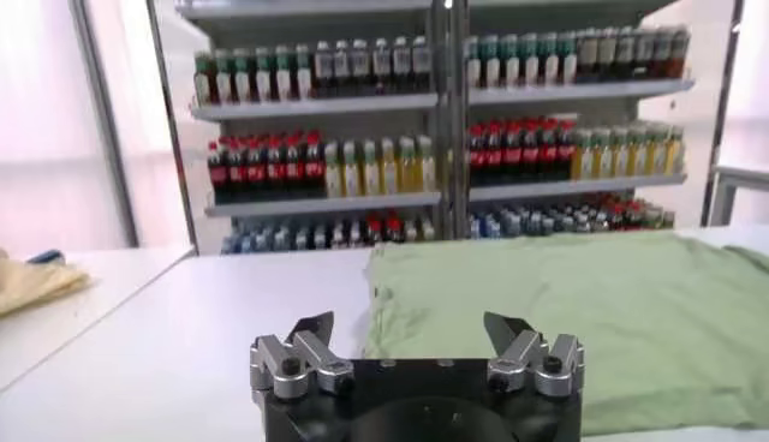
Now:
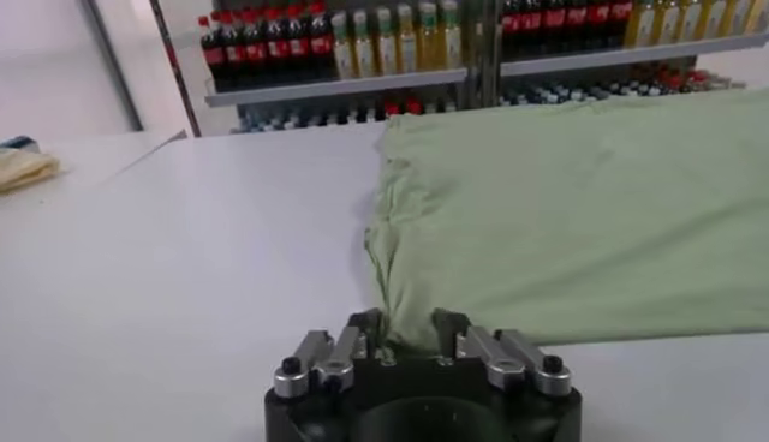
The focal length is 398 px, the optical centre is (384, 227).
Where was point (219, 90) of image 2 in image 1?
[218, 203]
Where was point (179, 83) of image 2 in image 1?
[183, 196]
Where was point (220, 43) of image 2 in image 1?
[225, 164]
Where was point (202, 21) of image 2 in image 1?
[211, 145]
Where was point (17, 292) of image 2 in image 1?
[69, 396]
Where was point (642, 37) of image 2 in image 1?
[585, 173]
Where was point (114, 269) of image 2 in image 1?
[150, 377]
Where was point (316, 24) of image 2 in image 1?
[311, 152]
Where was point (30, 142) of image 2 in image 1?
[58, 256]
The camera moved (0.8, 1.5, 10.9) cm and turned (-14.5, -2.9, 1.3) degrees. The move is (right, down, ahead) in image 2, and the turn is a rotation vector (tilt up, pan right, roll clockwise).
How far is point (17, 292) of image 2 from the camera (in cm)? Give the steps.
In image 1: (69, 396)
Lens distortion: small
With the camera's turn undone = (69, 396) rotated by (14.5, 2.9, -1.3) degrees = (123, 289)
Parallax in x = 123 - 17 = 106 px
Pixels from centre = 123 - 384 = -261 px
Depth = (focal length * move right - pixels from centre * move ahead) / parallax = (398 * 0.8 - (-261) * 10.9) / 106 = (318.4 - (-2844.9)) / 106 = 3163.3 / 106 = 29.8 cm
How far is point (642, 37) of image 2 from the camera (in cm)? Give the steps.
In image 1: (585, 173)
Lens distortion: small
With the camera's turn undone = (585, 173) rotated by (14.5, 2.9, -1.3) degrees = (624, 56)
Parallax in y = 56 - 37 = 19 px
Pixels from centre = 56 - 227 = -171 px
Depth = (focal length * move down - pixels from centre * move ahead) / parallax = (398 * 1.5 - (-171) * 10.9) / 19 = (597 - (-1863.9)) / 19 = 2460.9 / 19 = 129.5 cm
